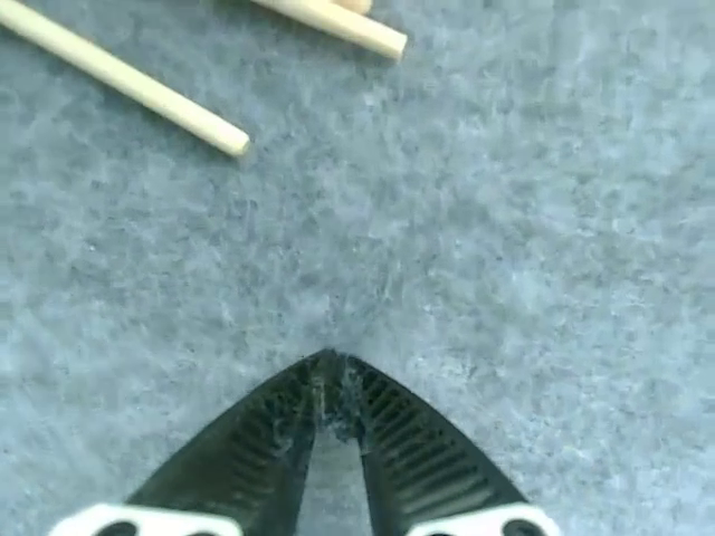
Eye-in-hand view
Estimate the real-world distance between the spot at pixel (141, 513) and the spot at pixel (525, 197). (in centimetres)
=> 9.2
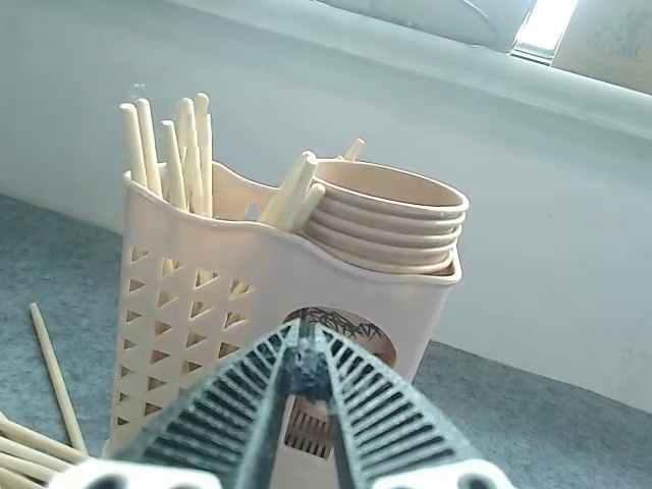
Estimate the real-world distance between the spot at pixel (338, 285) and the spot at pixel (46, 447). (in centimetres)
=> 18.0
